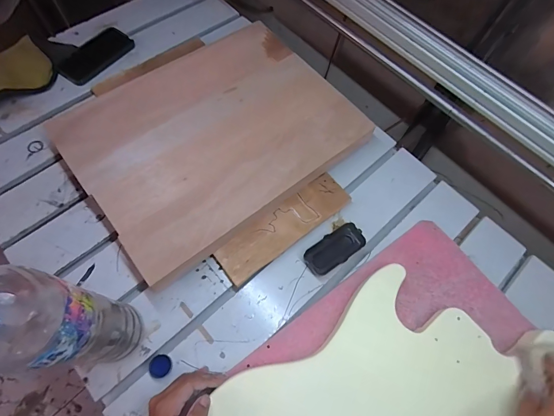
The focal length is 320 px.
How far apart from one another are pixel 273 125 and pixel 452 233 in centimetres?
39.4

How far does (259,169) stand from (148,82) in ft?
0.91

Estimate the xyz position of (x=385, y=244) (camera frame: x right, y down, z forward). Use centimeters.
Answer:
(19.7, 6.6, 58.0)

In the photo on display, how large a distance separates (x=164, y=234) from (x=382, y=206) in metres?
0.40

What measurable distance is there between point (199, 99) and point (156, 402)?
19.18 inches

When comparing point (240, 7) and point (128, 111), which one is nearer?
point (128, 111)

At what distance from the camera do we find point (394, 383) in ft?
1.49

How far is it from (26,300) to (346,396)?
1.323 feet

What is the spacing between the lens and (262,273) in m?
0.55

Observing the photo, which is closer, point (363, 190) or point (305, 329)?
point (305, 329)

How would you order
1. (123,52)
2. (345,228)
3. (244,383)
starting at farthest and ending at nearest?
(123,52) > (345,228) > (244,383)

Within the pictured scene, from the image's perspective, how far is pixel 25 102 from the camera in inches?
25.21

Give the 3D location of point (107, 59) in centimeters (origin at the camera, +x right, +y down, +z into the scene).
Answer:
(-36.6, -32.1, 69.0)

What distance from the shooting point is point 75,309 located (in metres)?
0.30

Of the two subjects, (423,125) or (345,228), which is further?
(423,125)

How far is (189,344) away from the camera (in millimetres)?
494

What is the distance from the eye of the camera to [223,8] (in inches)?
31.61

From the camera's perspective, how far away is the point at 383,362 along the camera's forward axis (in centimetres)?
46.3

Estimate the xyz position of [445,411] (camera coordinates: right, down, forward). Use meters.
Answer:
(0.228, 0.275, 0.431)

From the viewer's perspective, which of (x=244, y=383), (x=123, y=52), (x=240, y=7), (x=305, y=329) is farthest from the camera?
(x=240, y=7)

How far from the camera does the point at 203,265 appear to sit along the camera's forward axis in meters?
0.54

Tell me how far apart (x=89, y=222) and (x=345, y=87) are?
0.72 metres

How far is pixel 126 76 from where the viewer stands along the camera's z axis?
2.224 ft
